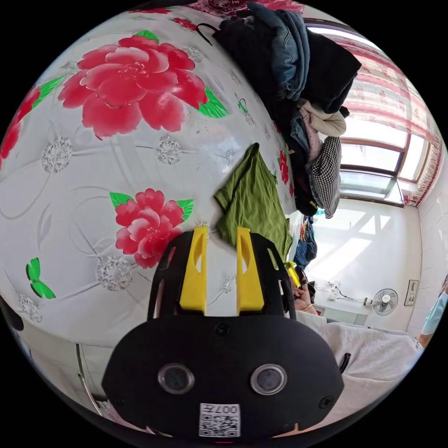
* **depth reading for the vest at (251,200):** 10.9 in
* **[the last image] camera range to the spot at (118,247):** 3.8 in
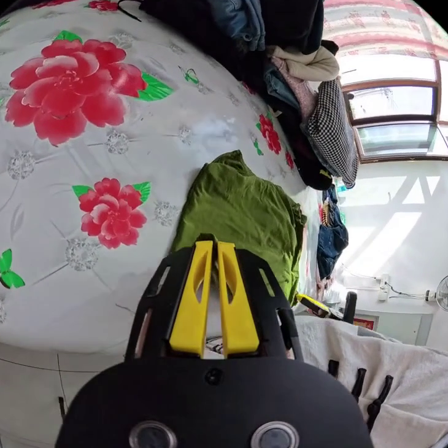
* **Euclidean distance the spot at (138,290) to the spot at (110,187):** 5.1 in
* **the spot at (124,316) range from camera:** 6.4 in
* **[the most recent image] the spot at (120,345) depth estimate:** 5.8 in
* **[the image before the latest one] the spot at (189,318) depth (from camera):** 2.0 in
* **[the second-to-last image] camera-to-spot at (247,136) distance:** 9.8 in
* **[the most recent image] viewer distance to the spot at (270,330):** 2.4 in
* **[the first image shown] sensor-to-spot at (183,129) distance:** 5.3 in
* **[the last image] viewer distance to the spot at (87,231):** 5.9 in
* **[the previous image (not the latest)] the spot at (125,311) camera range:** 3.8 in
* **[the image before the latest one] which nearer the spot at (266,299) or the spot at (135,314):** the spot at (266,299)
